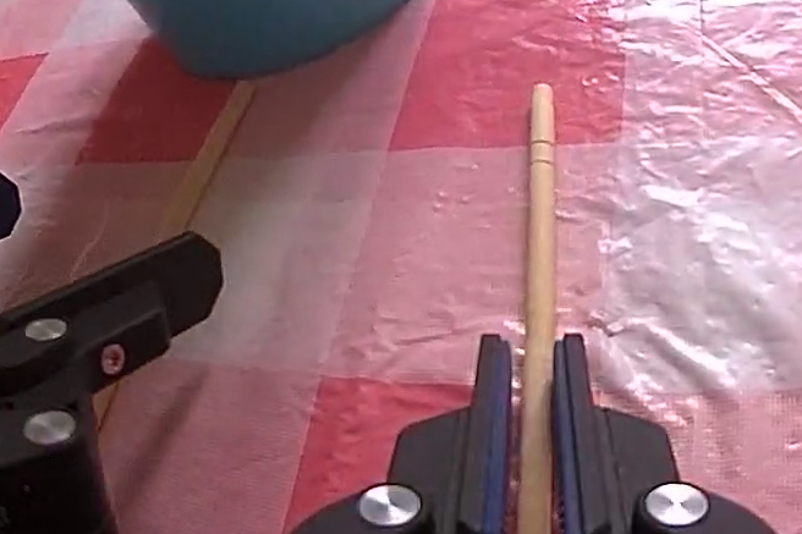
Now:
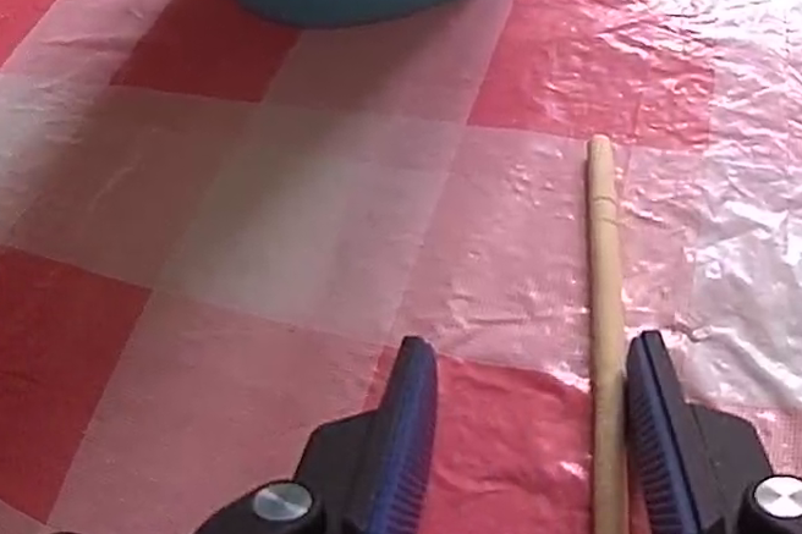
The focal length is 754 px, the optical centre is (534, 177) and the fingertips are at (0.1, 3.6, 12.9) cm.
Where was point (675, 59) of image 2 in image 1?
[586, 49]
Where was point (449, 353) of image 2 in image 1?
[378, 376]
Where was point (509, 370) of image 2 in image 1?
[433, 386]
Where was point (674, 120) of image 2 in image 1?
[586, 112]
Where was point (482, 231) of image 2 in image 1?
[406, 252]
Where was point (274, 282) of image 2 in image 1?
[226, 328]
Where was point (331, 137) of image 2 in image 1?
[269, 181]
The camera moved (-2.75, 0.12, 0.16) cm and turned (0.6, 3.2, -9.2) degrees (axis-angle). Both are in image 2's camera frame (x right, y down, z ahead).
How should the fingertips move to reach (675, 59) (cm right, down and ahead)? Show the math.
In image 1: (586, 49)
Lens distortion: small
With the camera's turn undone = (586, 49) rotated by (-0.6, -3.2, 9.2) degrees = (563, 64)
Shift in x = 563 - 675 = -112 px
Pixels from centre = 563 - 534 = 29 px
Depth = (focal length × move right - pixels from centre × move ahead) / shift = (754 × (-2.75) - 29 × 0.16) / (-112) = (-2073.5 - 4.64) / (-112) = -2078.14 / (-112) = 18.6 cm
Right of the camera = (x - centre x) × depth / focal length = (675 - 534) × 18.6 / 754 = 3.5 cm
Down from the camera = (y - centre y) × depth / focal length = (59 - 177) × 18.6 / 754 = -2.9 cm
From the fingertips = (right, down, depth) - fingertips = (3.5, -2.9, 18.6) - (0.1, 3.6, 12.9) = (3.4, -6.5, 5.7) cm
Would closing now pinch that exact spot? no
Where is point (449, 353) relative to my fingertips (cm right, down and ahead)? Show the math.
In image 1: (378, 376)
Lens distortion: small
With the camera's turn undone = (378, 376) rotated by (-0.6, -3.2, 9.2) degrees = (302, 356)
Shift in x = 302 - 449 = -147 px
Pixels from centre = 302 - 534 = -232 px
Depth = (focal length × move right - pixels from centre × move ahead) / shift = (754 × (-2.75) - (-232) × 0.16) / (-147) = (-2073.5 - (-37.12)) / (-147) = -2036.38 / (-147) = 13.9 cm
Right of the camera = (x - centre x) × depth / focal length = (449 - 534) × 13.9 / 754 = -1.6 cm
Down from the camera = (y - centre y) × depth / focal length = (353 - 177) × 13.9 / 754 = 3.2 cm
From the fingertips = (right, down, depth) - fingertips = (-1.6, 3.2, 13.9) - (0.1, 3.6, 12.9) = (-1.7, -0.4, 1.0) cm
Would closing now pinch that exact spot? maybe
